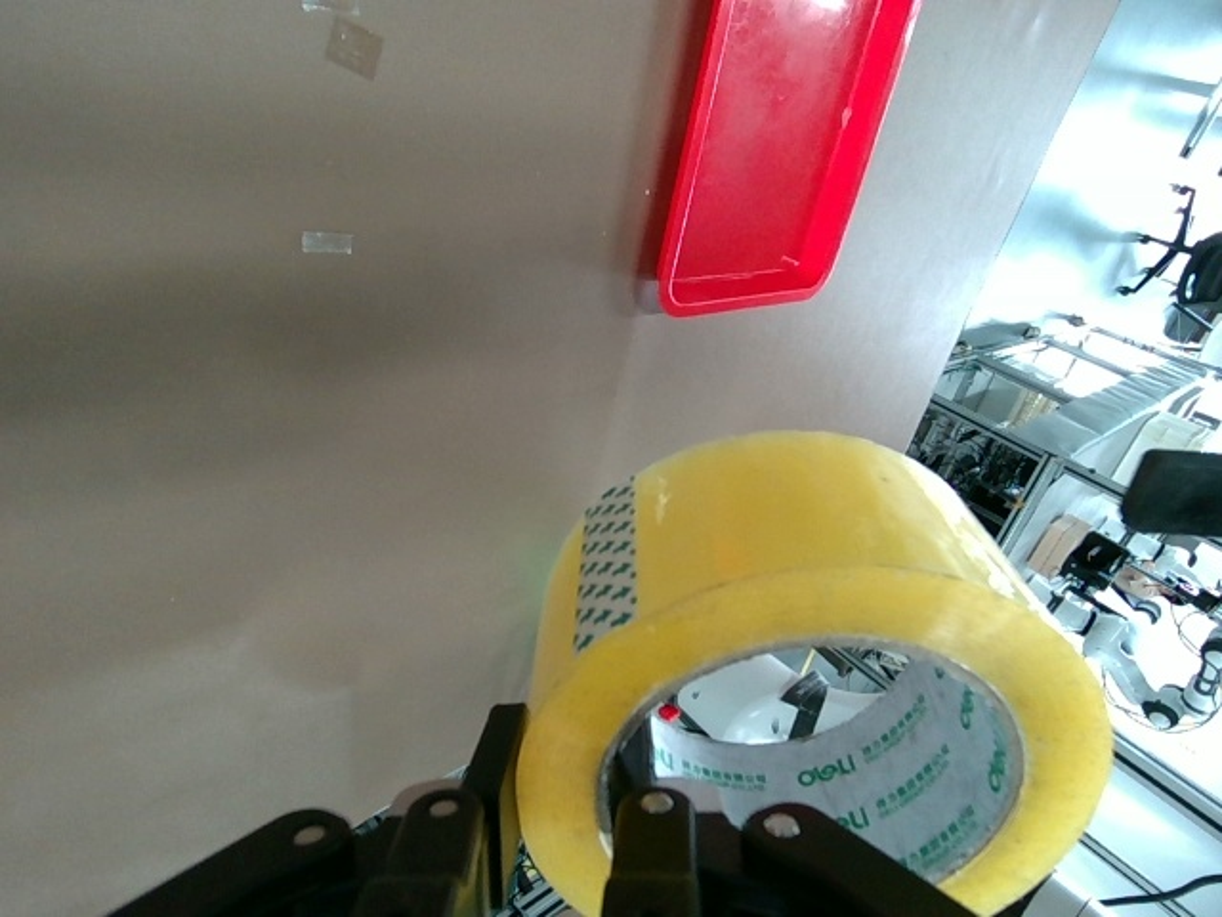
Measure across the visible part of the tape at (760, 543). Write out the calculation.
Real size ≈ 9.6 cm
Edge pixels: (535, 673), (1089, 673)
Size in pixels = 1089 − 535 = 554 px
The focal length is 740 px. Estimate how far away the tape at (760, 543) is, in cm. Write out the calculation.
Distance from the camera = focal length × real size / size in pixels = 740 × 9.6 / 554 = 12.8 cm
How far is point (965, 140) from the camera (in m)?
0.93
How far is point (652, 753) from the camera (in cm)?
14.1
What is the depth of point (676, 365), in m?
0.77
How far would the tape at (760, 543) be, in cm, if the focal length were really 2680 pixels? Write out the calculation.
Distance from the camera = focal length × real size / size in pixels = 2680 × 9.6 / 554 = 46.4 cm
